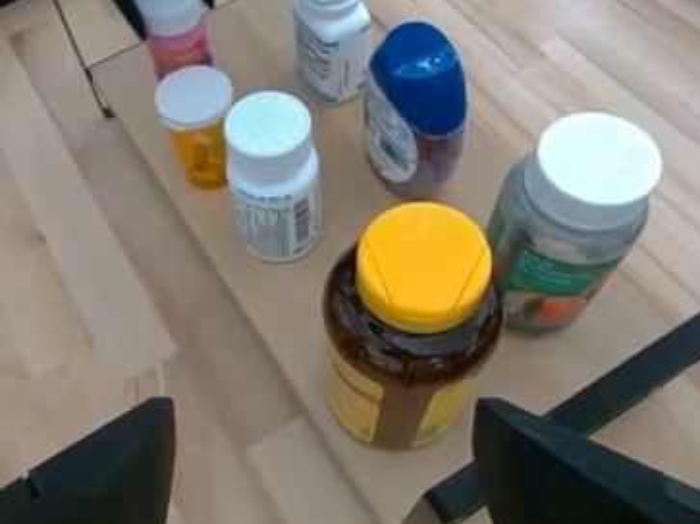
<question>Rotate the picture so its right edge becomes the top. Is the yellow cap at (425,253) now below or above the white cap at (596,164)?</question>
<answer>below</answer>
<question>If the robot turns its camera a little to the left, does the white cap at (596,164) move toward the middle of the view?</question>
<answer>no</answer>
